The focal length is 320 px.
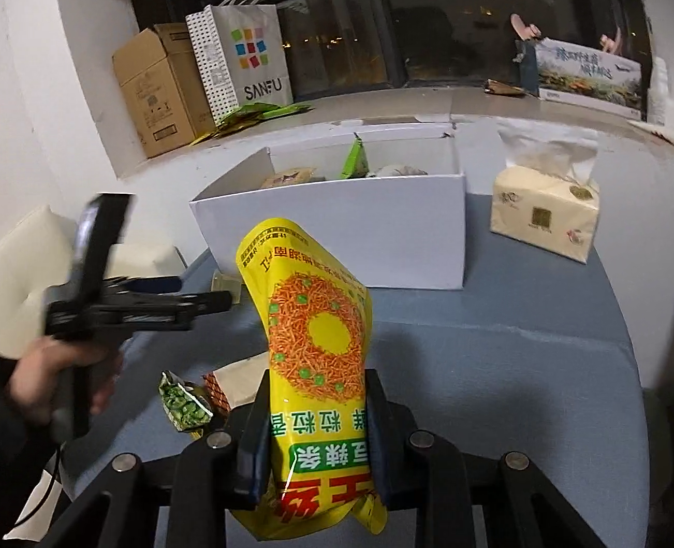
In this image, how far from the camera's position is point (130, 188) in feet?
2.517

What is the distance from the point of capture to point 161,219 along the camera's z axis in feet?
2.622

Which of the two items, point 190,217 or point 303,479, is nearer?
point 303,479

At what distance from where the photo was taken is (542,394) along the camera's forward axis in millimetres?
192

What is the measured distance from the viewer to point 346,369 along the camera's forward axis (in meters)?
0.097

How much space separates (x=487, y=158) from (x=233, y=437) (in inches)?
19.44

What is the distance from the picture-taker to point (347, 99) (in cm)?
76.9

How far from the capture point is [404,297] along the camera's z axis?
0.307 metres

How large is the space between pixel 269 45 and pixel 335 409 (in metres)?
1.102

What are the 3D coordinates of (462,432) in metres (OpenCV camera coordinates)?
(0.088, 0.107, 0.188)

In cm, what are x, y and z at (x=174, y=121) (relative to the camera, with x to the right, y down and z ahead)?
(-44.7, -44.0, 74.1)

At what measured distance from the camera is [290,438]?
3.22 inches

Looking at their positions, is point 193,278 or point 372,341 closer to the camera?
point 372,341

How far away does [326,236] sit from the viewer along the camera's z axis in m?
0.301

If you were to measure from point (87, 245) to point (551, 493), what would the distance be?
27.2 cm

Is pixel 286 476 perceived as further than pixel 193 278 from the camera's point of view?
No

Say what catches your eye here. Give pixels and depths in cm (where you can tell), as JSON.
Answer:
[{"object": "orange ring", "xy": [316, 354]}, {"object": "small green pea packet", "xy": [184, 406], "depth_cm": 20.7}, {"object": "cream tissue pack", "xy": [543, 209], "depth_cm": 29.6}]

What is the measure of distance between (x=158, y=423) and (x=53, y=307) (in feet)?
0.462
